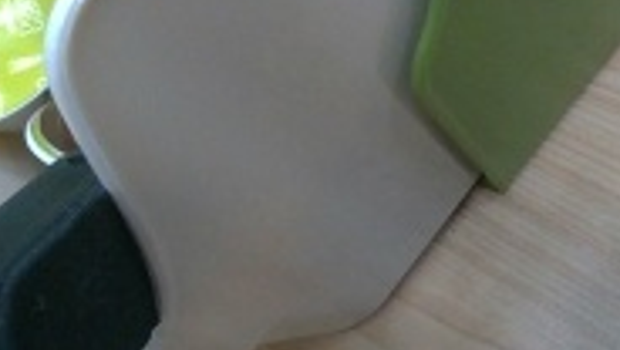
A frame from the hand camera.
spatial distance the surface at (x=342, y=139) to the surface at (x=321, y=85) ... 0.012 meters.
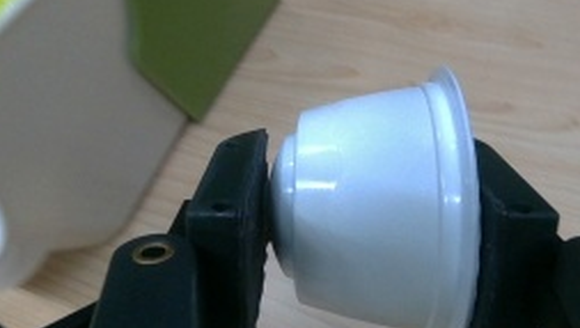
spatial distance the surface at (x=507, y=56) to the surface at (x=290, y=212) ... 0.245 meters.
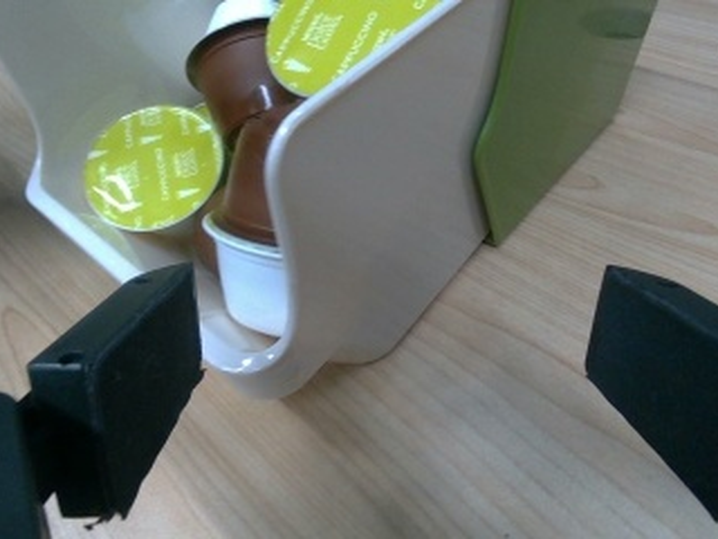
spatial distance the surface at (x=357, y=335) to the surface at (x=133, y=266) ... 0.070 meters.
